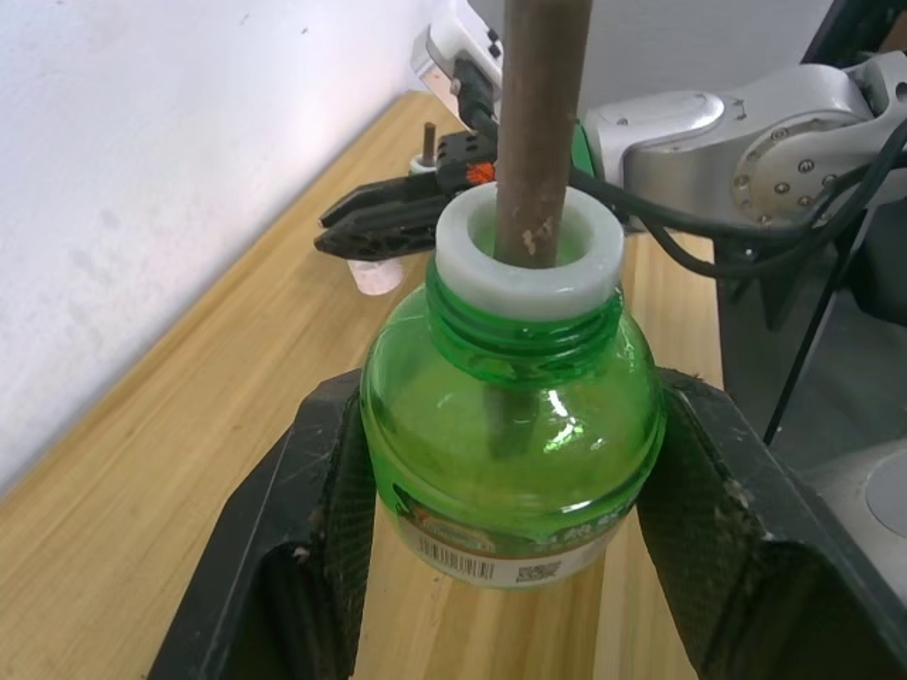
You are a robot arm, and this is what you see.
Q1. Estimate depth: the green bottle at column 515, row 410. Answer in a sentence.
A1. The depth of the green bottle at column 515, row 410 is 2.5in.

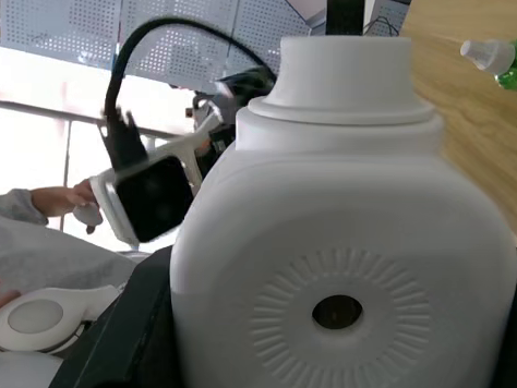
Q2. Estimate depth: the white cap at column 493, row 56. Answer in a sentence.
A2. The depth of the white cap at column 493, row 56 is 14.7in.

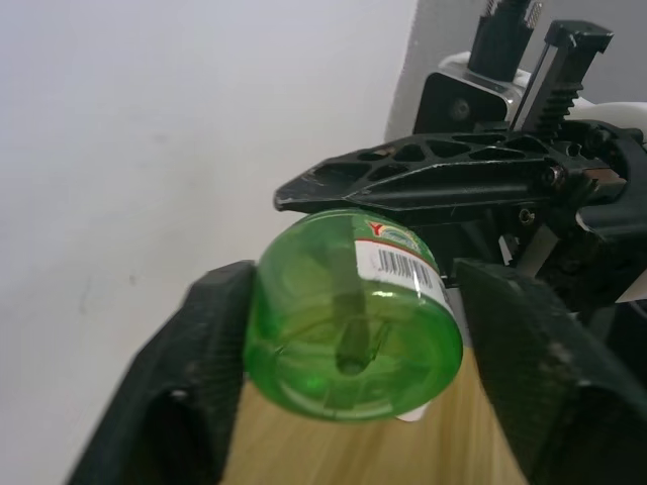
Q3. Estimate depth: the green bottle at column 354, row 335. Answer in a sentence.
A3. The depth of the green bottle at column 354, row 335 is 3.3in.

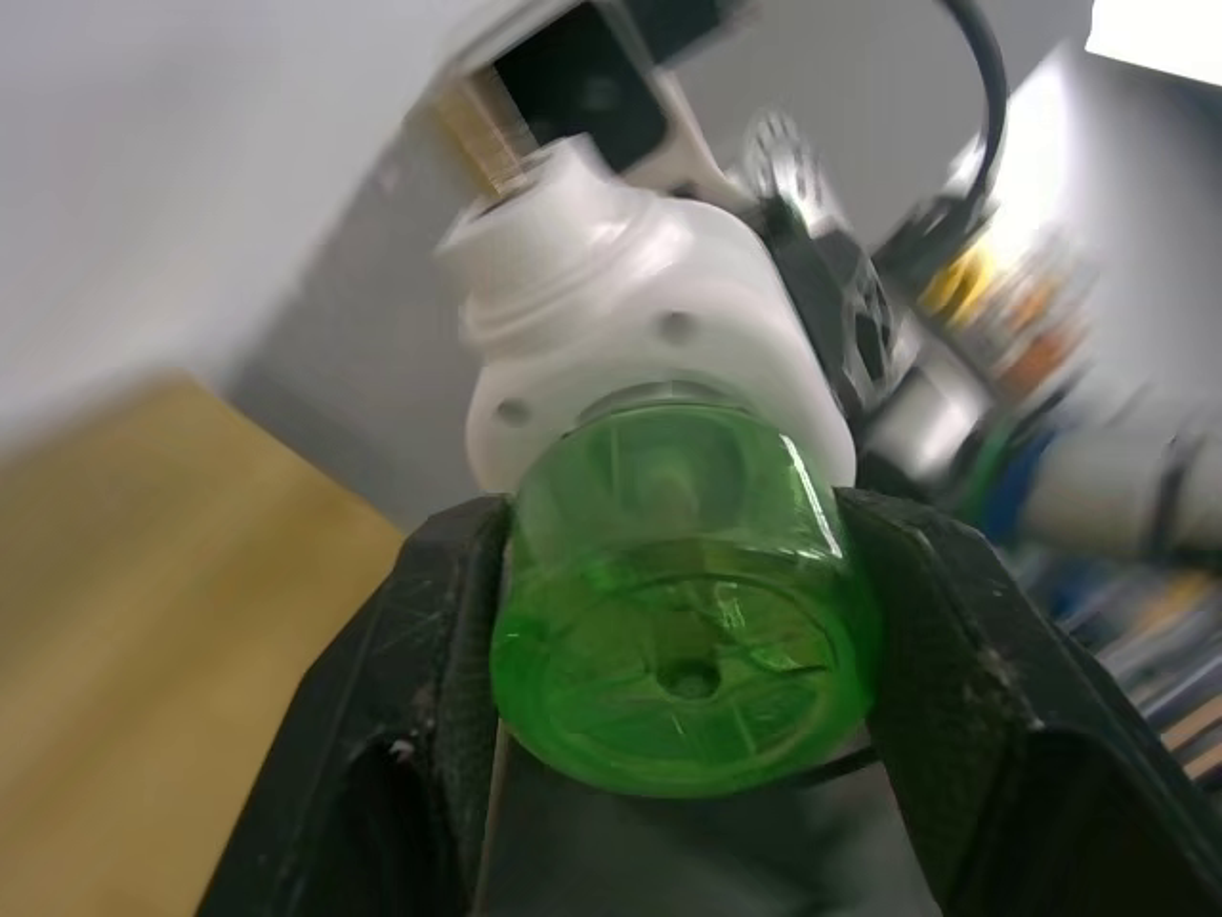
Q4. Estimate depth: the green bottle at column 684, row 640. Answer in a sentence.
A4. The depth of the green bottle at column 684, row 640 is 3.1in.

